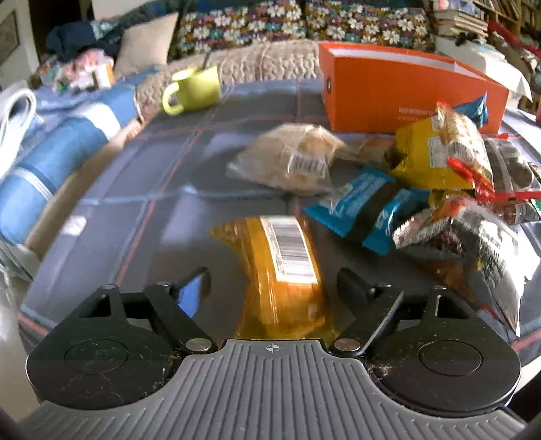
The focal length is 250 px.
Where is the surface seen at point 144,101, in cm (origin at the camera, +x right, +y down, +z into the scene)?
(-52.4, -44.6, 84.1)

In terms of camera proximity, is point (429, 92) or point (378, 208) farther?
point (429, 92)

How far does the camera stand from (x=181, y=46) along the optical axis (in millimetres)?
1108

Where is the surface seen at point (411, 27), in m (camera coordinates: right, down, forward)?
(0.770, -1.050, 0.982)

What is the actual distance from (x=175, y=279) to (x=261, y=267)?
8.7 cm

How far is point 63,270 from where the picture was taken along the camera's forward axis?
0.185 m

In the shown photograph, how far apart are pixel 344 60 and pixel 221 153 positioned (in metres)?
0.185

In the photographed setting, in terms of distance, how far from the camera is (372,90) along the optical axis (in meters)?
0.265

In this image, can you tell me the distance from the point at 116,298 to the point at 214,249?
0.383ft

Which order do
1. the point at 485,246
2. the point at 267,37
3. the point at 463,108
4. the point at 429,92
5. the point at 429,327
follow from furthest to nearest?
the point at 267,37 > the point at 429,92 > the point at 463,108 > the point at 485,246 > the point at 429,327

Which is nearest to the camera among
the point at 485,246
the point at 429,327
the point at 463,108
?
the point at 429,327

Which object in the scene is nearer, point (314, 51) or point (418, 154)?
point (418, 154)

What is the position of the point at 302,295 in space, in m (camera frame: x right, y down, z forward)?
(0.013, 0.041, 0.120)

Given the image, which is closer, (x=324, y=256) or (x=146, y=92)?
(x=324, y=256)

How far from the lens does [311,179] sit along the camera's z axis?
213 millimetres

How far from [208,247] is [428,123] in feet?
0.792

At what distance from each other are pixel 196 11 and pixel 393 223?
1627mm

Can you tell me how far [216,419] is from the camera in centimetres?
3.6

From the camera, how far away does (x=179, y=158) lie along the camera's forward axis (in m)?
0.303

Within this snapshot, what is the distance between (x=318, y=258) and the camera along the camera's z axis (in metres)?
0.178

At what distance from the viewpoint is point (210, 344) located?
61 mm

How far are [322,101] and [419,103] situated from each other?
17.6 centimetres

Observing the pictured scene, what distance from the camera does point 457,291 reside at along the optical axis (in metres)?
0.136
